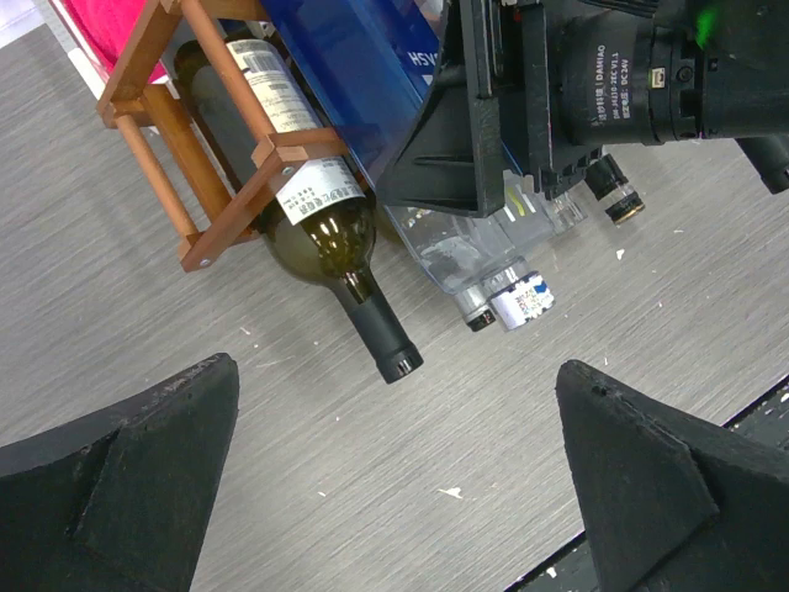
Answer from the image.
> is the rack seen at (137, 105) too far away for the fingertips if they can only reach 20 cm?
yes
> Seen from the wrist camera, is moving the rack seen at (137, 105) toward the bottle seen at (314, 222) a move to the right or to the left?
right
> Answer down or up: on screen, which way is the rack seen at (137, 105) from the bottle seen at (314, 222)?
up
